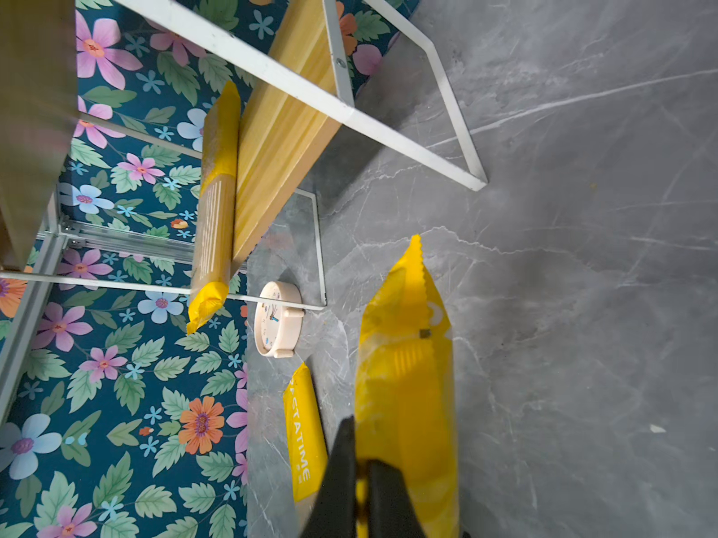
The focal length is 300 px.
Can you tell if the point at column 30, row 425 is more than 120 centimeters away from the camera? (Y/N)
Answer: N
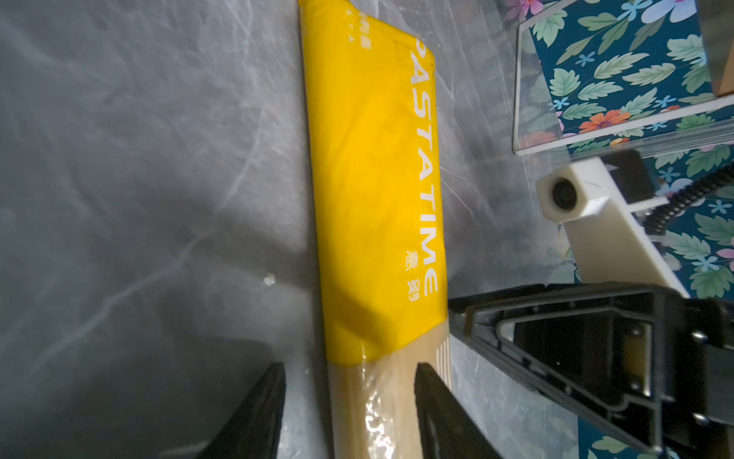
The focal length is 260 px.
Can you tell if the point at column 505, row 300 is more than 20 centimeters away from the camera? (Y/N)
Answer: N
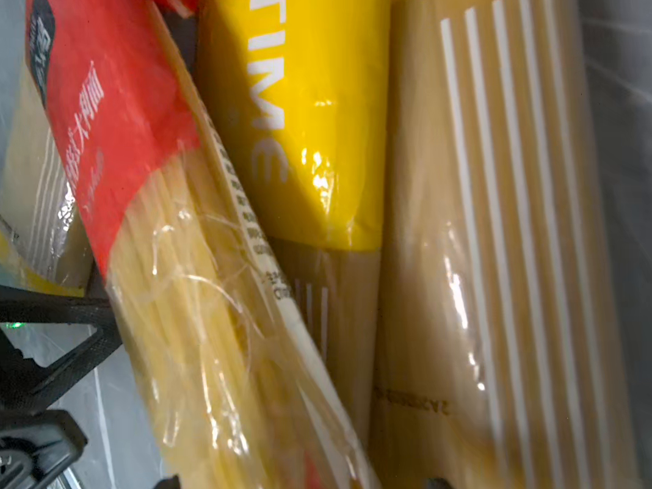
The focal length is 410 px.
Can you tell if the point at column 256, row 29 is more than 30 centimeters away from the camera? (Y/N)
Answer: N
